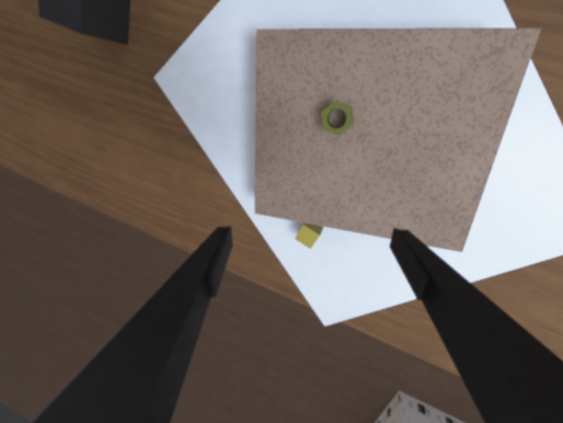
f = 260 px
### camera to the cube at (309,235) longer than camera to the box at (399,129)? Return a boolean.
true

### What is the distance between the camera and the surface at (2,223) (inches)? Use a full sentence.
In this image, the depth of the surface at (2,223) is roughly 79.2 in.

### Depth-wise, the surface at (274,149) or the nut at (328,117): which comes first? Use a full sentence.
For the surface at (274,149) versus the nut at (328,117), closer to the camera is the nut at (328,117).

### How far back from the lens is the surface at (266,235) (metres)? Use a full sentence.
The surface at (266,235) lies at roughly 0.370 m from the camera.

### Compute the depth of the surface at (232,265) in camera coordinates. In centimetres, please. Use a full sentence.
From the viewpoint of this photo, the surface at (232,265) is 41.3 cm away.

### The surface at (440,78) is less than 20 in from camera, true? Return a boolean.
true

